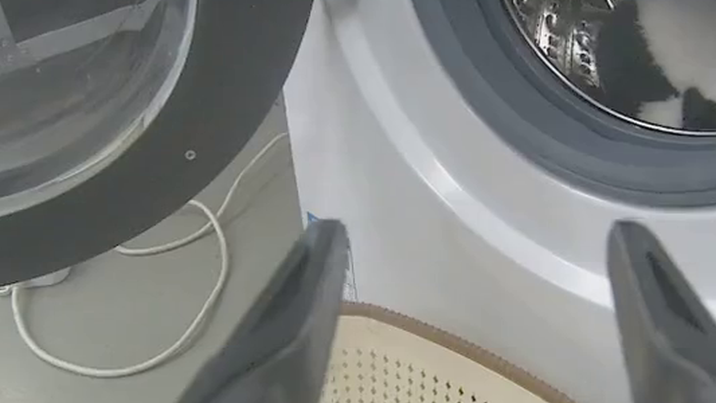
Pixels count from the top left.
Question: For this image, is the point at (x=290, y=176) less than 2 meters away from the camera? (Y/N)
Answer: Y

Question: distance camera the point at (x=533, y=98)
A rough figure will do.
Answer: 49 centimeters or so.

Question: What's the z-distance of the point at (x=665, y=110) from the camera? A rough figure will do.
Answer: Approximately 55 centimeters.

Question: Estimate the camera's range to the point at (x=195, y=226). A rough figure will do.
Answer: About 95 centimeters.

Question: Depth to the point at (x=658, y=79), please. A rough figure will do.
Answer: 56 centimeters, roughly.

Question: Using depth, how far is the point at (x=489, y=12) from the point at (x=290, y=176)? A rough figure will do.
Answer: Somewhere around 58 centimeters.

